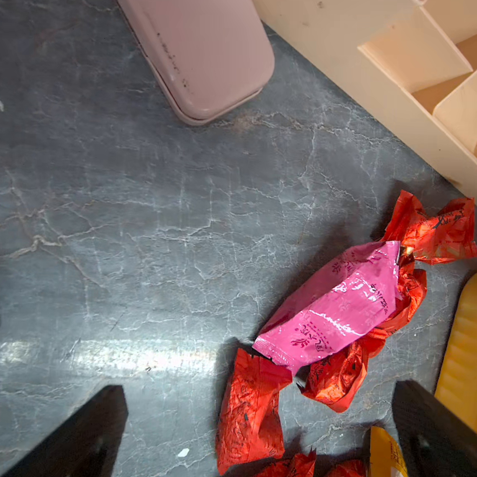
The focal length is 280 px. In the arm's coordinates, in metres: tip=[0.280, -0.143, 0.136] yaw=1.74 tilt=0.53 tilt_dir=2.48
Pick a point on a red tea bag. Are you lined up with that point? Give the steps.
Red tea bag: pixel (250, 431)
Where the gripper would land: (193, 289)
Error right in the picture ≈ 0.031 m
Error up in the picture ≈ -0.094 m
Picture right, in the arm's axes = (cos(yaw), sin(yaw)) = (cos(1.74), sin(1.74)) = (-0.168, 0.986)
Picture up, in the arm's axes = (-sin(yaw), cos(yaw)) = (-0.986, -0.168)
Move = error right × picture right + error up × picture up = 0.031 × (-0.168, 0.986) + (-0.094) × (-0.986, -0.168) = (0.087, 0.046) m
Goal = tip + move = (0.280, -0.143) + (0.087, 0.046) = (0.367, -0.097) m
Length of the move = √(0.087² + 0.046²) = 0.098 m
Lined up (within 0.02 m)? 0.098 ≥ 0.02, so no
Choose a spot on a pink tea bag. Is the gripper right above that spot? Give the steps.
Pink tea bag: pixel (348, 297)
Where the gripper would land: (193, 289)
Error right in the picture ≈ 0.105 m
Error up in the picture ≈ -0.006 m
Picture right, in the arm's axes = (cos(yaw), sin(yaw)) = (cos(1.74), sin(1.74)) = (-0.168, 0.986)
Picture up, in the arm's axes = (-sin(yaw), cos(yaw)) = (-0.986, -0.168)
Move = error right × picture right + error up × picture up = 0.105 × (-0.168, 0.986) + (-0.006) × (-0.986, -0.168) = (-0.012, 0.105) m
Goal = tip + move = (0.280, -0.143) + (-0.012, 0.105) = (0.268, -0.038) m
Length of the move = √((-0.012)² + 0.105²) = 0.106 m
Lined up (within 0.02 m)? 0.106 ≥ 0.02, so no
